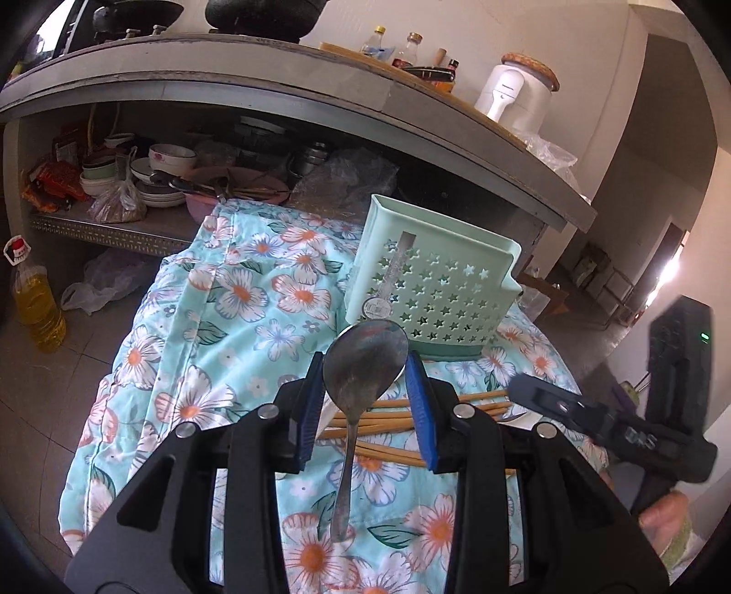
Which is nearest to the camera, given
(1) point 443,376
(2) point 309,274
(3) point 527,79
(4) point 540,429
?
(4) point 540,429

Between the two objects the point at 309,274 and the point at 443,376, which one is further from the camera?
the point at 309,274

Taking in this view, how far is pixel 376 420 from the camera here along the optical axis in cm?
21.8

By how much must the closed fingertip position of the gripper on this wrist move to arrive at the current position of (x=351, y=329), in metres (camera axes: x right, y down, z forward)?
(-0.007, -0.017, 0.000)

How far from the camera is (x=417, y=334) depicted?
28.4cm

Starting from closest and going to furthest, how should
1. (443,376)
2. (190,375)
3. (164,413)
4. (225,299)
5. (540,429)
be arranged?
(540,429)
(164,413)
(190,375)
(225,299)
(443,376)

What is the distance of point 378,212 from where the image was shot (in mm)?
222

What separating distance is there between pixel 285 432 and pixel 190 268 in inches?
11.31

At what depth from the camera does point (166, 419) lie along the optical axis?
15.4cm

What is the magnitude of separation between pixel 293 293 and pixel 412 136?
32.5cm

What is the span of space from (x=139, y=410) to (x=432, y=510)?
9.48 inches

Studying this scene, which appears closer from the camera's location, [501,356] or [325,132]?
[501,356]

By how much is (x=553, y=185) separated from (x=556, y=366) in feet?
1.219

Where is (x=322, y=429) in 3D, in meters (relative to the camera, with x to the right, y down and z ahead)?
(-0.035, 0.108, 0.197)

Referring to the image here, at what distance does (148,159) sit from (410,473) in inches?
33.80

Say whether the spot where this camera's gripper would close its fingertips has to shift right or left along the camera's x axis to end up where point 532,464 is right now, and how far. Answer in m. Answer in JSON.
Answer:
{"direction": "right", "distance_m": 0.044}

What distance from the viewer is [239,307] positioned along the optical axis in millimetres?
257

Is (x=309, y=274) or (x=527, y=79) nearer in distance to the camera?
(x=309, y=274)

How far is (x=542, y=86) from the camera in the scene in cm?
57.2

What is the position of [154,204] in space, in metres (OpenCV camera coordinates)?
(-0.529, -0.213, 0.526)

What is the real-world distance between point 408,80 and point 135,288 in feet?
3.216

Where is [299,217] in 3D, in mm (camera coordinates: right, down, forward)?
(-121, -131, 482)

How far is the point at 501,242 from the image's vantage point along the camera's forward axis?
0.295m

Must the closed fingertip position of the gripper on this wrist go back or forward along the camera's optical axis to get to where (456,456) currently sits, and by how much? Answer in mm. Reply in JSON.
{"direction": "back", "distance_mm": 68}

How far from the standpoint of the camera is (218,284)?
245 mm

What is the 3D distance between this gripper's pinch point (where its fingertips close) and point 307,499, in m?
0.116

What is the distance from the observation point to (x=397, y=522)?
0.504 feet
